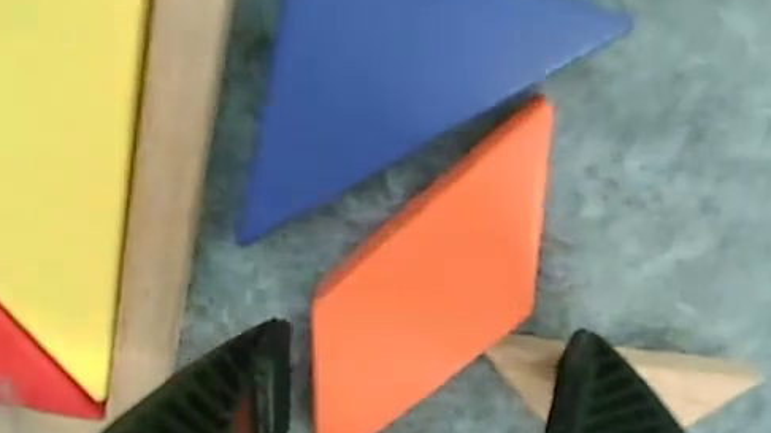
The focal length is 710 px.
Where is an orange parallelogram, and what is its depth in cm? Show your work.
Pixel: (437, 279)
Endpoints: (383, 227), (486, 349)
Apparent span = sqrt((486 - 383)^2 + (349 - 227)^2) = 160 px
True span ≈ 2.6 cm
Depth = focal length * true span / apparent span = 710 * 2.6 / 160 = 11.5 cm
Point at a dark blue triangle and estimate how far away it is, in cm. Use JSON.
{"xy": [397, 72], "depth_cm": 10.0}
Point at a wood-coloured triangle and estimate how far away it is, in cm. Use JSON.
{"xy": [686, 384], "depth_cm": 12.0}
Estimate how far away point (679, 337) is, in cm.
12.5
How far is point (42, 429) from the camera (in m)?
0.126
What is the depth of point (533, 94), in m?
0.108
